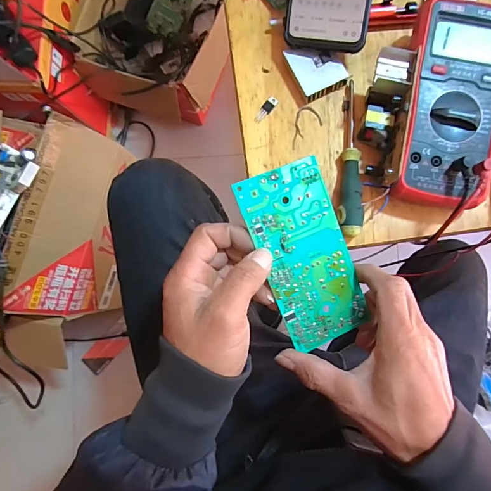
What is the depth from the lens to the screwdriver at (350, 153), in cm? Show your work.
Opposite edges: (351, 78), (350, 240)
Real size across the line of sight ≈ 15.6 cm
Size in the image = √((351 - 350)² + (240 - 78)²) = 162 px
Focal length ≈ 380 px
Depth = focal length · real size / size in the image = 380 · 15.6 / 162 = 36.6 cm
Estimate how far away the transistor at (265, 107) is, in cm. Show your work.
Opposite edges: (275, 97), (256, 121)
Real size across the line of sight ≈ 3.1 cm
Size in the image = √((275 - 256)² + (121 - 97)²) = 31 px
Depth = focal length · real size / size in the image = 380 · 3.1 / 31 = 38.0 cm
